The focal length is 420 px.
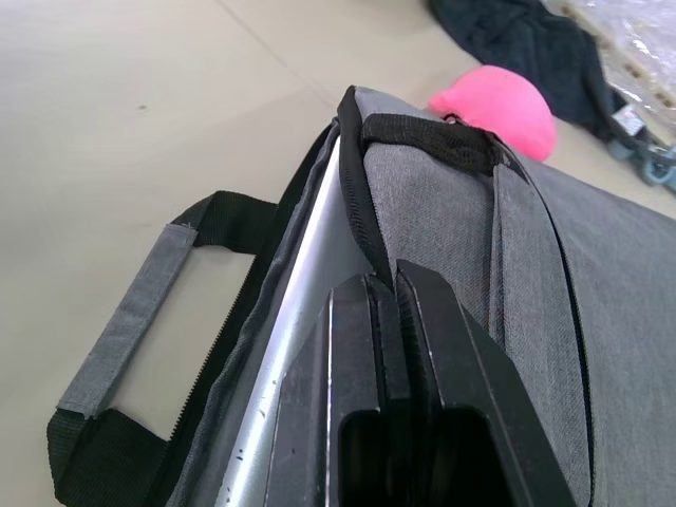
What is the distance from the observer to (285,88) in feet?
0.90

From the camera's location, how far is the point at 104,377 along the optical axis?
0.14 m

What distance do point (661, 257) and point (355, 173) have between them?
15.2 centimetres

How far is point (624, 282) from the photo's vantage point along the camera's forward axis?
15.2 cm

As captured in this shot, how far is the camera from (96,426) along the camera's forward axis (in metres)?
0.14

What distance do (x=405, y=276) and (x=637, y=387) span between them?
89 mm

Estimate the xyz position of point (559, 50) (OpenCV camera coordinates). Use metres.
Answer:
(0.228, -0.208, 0.427)

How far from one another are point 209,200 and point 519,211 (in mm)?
135

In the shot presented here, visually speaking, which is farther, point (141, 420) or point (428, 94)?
point (428, 94)

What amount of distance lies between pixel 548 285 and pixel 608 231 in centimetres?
7.7

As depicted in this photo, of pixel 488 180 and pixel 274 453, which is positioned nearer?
pixel 274 453

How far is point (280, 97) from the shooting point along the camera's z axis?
266 mm

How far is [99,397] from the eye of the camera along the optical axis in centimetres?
14.1

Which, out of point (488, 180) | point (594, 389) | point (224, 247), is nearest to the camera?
point (594, 389)

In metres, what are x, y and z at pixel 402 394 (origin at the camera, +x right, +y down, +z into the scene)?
(0.009, 0.021, 0.062)

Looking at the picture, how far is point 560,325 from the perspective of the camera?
0.365 feet

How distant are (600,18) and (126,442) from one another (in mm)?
580

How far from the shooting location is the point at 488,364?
0.06m

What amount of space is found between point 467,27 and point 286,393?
1.586ft

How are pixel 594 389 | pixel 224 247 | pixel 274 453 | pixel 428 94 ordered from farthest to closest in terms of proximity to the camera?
pixel 428 94, pixel 224 247, pixel 594 389, pixel 274 453

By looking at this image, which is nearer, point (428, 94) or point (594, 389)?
point (594, 389)

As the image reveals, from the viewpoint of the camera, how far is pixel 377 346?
0.07 metres

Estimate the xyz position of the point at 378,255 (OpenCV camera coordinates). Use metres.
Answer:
(0.009, 0.001, 0.097)
